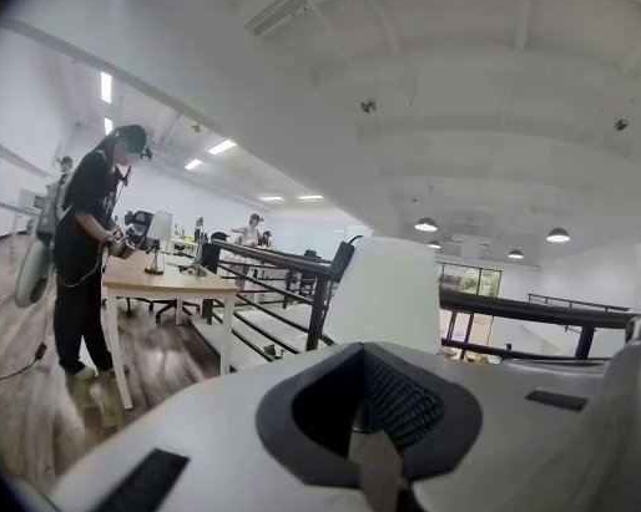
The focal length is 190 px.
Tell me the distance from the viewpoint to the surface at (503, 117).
1585 mm, roughly.
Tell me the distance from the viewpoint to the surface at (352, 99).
2429 mm, roughly.
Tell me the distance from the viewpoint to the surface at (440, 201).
4369 mm, roughly.
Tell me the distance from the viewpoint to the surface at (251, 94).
1790 mm, roughly.
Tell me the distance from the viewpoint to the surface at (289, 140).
2388 mm, roughly.
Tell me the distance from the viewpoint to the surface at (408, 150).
3212 mm, roughly.
